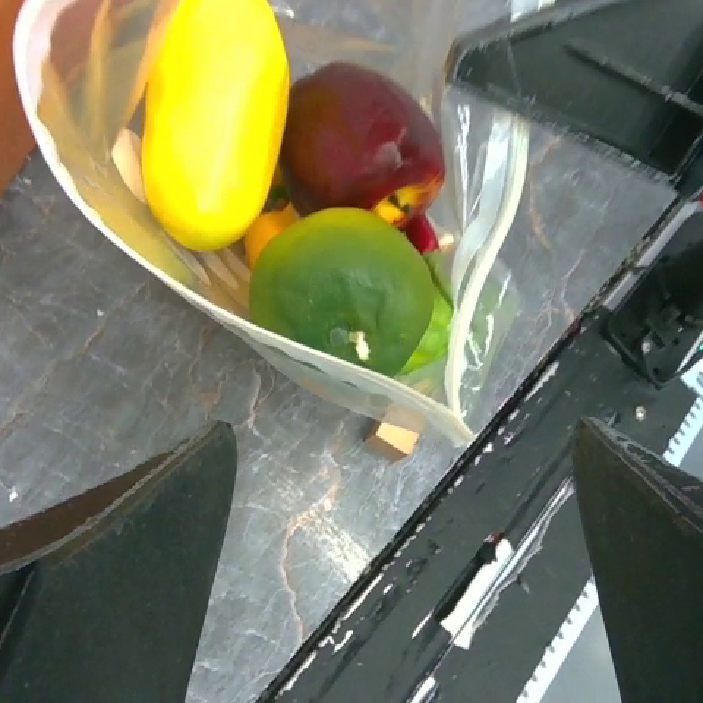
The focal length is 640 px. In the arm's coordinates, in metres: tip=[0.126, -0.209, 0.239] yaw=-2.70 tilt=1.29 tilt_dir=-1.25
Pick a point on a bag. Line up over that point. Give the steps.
Bag: pixel (87, 40)
Going straight down, the gripper lands at: (240, 533)
Error right in the picture ≈ -0.087 m
Error up in the picture ≈ 0.113 m
Picture right, in the arm's axes = (cos(yaw), sin(yaw)) = (cos(-2.70), sin(-2.70)) = (-0.904, -0.427)
Picture up, in the arm's axes = (-sin(yaw), cos(yaw)) = (0.427, -0.904)
Move = error right · picture right + error up · picture up = -0.087 · (-0.904, -0.427) + 0.113 · (0.427, -0.904) = (0.127, -0.065) m
Goal = tip + move = (0.126, -0.209) + (0.127, -0.065) = (0.253, -0.274) m
Length of the move = √(0.127² + (-0.065)²) = 0.143 m
Lined up to begin with (within 0.02 m)? 0.143 ≥ 0.02, so no
